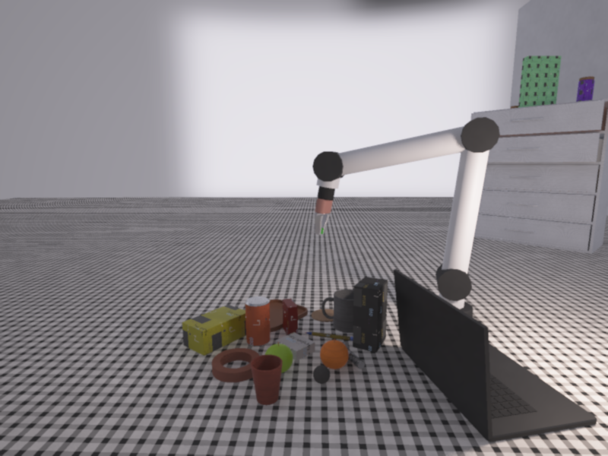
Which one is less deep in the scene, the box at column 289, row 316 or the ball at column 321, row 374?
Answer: The ball
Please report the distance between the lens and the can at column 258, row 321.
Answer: 980 millimeters
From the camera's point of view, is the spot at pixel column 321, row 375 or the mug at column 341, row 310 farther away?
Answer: The mug at column 341, row 310
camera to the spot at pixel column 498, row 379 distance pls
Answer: 820 millimeters
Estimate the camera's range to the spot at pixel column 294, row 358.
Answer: 928 millimeters
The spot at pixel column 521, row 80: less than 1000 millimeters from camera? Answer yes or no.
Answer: No
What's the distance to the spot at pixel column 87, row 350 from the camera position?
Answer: 981 millimeters
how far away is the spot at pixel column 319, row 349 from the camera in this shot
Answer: 982 millimeters
